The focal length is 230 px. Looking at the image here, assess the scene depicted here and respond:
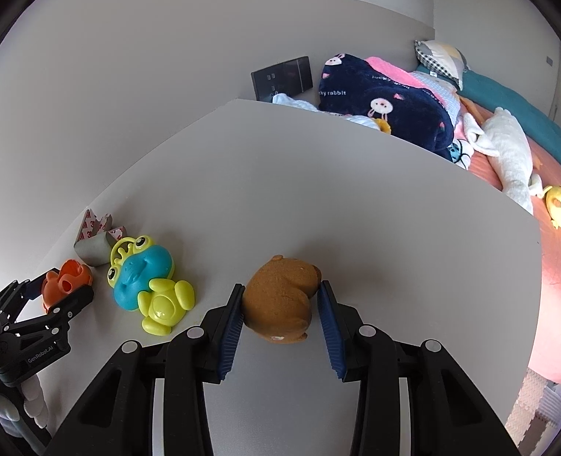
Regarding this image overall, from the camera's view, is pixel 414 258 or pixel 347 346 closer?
pixel 347 346

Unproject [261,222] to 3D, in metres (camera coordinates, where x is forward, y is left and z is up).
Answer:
(0.172, 0.015, 0.004)

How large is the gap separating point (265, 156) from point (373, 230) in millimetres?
132

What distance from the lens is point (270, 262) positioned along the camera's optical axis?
0.392 ft

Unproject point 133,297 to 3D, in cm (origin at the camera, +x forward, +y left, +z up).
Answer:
(12.0, 9.6, -4.5)

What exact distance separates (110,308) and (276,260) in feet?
0.492

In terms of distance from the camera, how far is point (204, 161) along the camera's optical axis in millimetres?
239

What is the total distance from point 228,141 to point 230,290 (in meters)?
0.188

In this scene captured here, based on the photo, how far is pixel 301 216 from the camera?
17.0 centimetres

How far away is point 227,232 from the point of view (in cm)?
17.1

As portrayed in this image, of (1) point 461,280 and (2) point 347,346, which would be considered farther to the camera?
(1) point 461,280

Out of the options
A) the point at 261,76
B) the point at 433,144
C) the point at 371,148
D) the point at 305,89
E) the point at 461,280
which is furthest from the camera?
the point at 305,89

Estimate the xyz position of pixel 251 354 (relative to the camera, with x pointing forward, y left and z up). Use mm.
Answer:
(114, 17, -73)

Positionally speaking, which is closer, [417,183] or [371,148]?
[417,183]

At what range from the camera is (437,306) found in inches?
4.39

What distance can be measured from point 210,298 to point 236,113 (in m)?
0.280

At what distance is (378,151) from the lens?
0.677ft

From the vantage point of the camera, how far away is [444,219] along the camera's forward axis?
5.82 inches

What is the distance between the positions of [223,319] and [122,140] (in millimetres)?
303

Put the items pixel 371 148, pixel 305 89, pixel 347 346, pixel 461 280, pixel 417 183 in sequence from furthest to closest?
1. pixel 305 89
2. pixel 371 148
3. pixel 417 183
4. pixel 461 280
5. pixel 347 346

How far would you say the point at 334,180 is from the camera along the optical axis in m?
0.189

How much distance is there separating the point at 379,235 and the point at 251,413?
0.141 m

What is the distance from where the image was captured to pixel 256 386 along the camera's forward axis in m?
0.102
